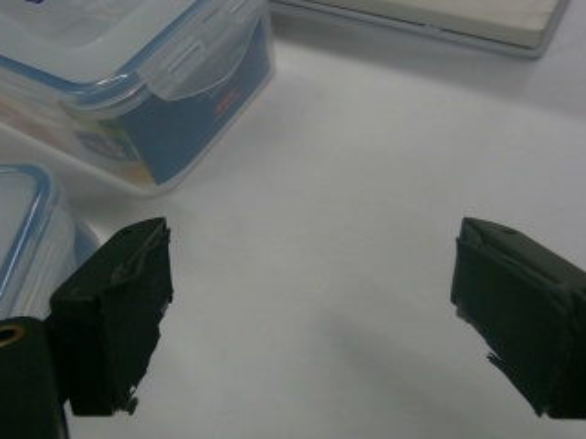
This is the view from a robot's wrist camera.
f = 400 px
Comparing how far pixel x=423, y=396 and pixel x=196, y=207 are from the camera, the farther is pixel x=196, y=207.
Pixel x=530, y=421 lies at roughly 128 mm from the camera.
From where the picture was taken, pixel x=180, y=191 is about 195 mm away.
